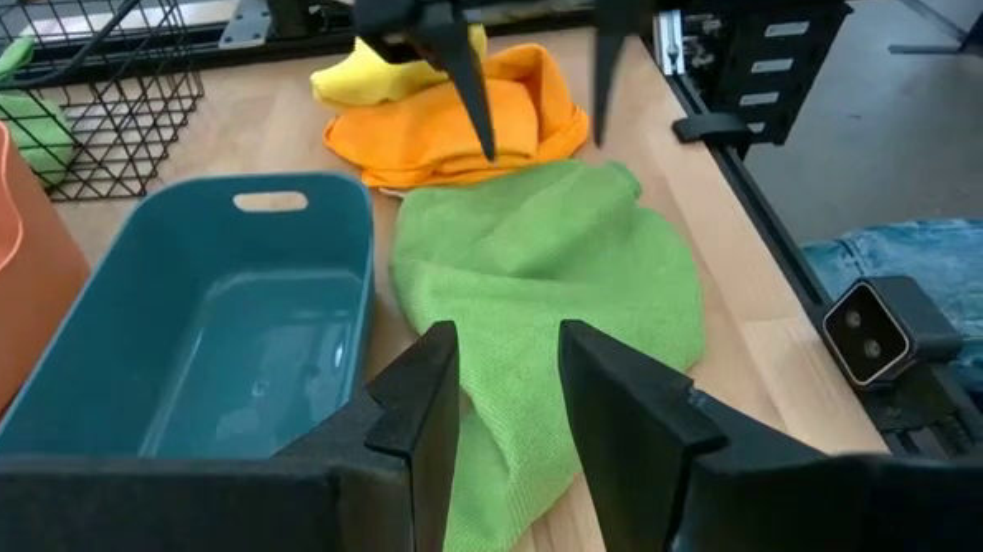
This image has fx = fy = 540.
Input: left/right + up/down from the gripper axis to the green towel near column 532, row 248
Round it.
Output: 3 centimetres to the right, then 5 centimetres down.
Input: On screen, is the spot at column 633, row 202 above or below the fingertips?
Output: Above.
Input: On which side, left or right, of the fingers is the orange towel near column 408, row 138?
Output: Left.
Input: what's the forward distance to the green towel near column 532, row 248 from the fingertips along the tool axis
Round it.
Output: 21 centimetres.
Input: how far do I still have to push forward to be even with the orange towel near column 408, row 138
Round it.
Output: 34 centimetres.
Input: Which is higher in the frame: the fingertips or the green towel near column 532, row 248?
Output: The green towel near column 532, row 248.
